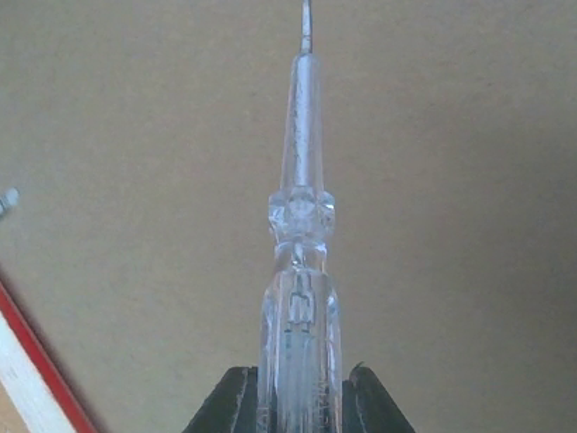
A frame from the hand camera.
Q: Along the viewing direction, how far away is point (559, 72)? In cm, please. Use a full sentence.
A: Point (559, 72) lies at roughly 17.3 cm from the camera.
Q: What's the distance to point (446, 189) from the camera position? In cm, please. Use a full sentence.
A: From the lens, point (446, 189) is about 17.9 cm away.
Q: How much distance separates the camera from point (482, 96)? In cm, please. Use a full sentence.
A: In camera coordinates, point (482, 96) has a depth of 18.1 cm.
Q: Looking at this photo, what's the depth of point (125, 34)? In cm, please. Use a full sentence.
A: The distance between the camera and point (125, 34) comes out to 24.8 cm.
Q: Range to point (211, 387)? In cm, please. Use a full sentence.
A: Measured from the camera, point (211, 387) is 19.5 cm away.
